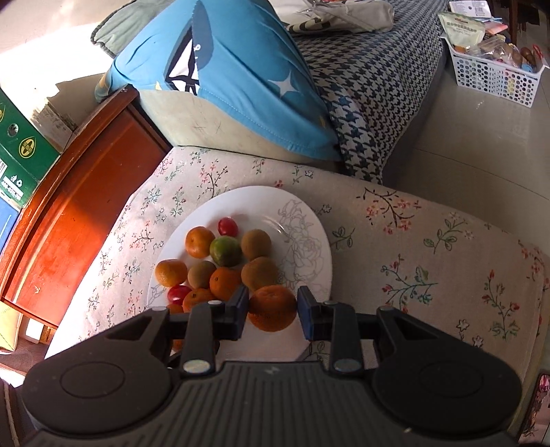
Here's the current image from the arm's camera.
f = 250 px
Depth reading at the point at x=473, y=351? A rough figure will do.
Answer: Maybe 5 cm.
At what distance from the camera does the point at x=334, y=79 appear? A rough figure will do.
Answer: The camera is 29 cm from the point at x=334, y=79.
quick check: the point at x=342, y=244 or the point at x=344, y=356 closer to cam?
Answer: That would be the point at x=344, y=356.
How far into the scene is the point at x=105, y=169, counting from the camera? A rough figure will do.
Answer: The depth is 37 cm.
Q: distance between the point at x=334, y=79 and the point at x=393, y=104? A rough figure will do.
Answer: Straight line: 18 cm.
